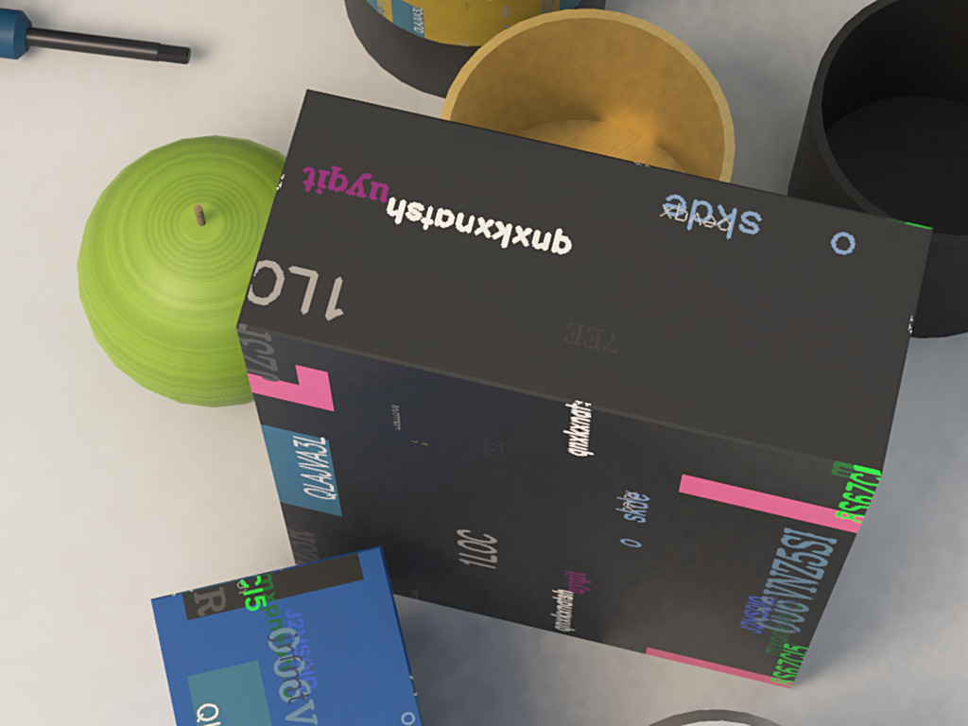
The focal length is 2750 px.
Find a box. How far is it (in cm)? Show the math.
Position in the image: (575, 382)
Edges: (238, 319), (883, 463)
Size in pixels = √((883 - 238)² + (463 - 319)²) = 661 px
Real size ≈ 15.4 cm
Depth = focal length × real size / size in pixels = 2750 × 15.4 / 661 = 64.1 cm
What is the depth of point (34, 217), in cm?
88.3
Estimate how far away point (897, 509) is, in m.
0.85
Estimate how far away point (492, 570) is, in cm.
78.7
